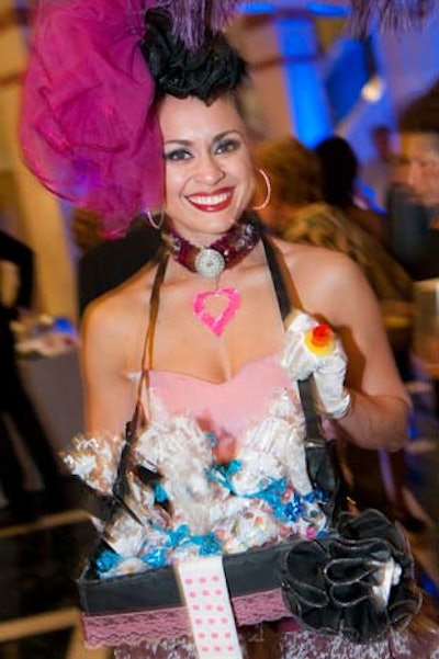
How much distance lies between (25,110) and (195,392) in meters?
0.47

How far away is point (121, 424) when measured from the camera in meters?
1.44

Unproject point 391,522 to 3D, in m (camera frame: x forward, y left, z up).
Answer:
(1.12, -0.20, -0.23)

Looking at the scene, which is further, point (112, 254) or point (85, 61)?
point (112, 254)

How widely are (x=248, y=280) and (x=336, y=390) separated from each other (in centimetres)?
31

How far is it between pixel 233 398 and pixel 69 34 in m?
0.55

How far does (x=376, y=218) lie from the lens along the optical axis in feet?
10.1

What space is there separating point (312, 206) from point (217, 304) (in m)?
1.36

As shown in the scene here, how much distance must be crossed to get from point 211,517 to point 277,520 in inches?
3.2

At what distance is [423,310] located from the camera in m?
1.97

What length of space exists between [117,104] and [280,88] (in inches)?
220

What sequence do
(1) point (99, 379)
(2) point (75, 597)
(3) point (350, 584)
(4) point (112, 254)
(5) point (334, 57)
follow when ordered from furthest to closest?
(5) point (334, 57) → (2) point (75, 597) → (4) point (112, 254) → (1) point (99, 379) → (3) point (350, 584)

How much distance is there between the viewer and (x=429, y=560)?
8.80ft

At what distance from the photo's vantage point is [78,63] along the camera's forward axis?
1234 mm

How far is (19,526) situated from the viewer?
3.71m

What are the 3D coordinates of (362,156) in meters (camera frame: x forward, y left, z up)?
(5.62, -0.85, 1.03)

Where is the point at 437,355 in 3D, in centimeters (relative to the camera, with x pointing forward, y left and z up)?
(211, -49, -6)

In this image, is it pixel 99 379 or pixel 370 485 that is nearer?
pixel 99 379

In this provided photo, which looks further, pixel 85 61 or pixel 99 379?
pixel 99 379

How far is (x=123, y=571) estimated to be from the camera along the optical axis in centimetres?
116

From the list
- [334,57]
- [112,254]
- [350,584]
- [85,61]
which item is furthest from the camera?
[334,57]

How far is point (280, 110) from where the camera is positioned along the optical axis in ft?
21.8

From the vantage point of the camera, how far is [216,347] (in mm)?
1402
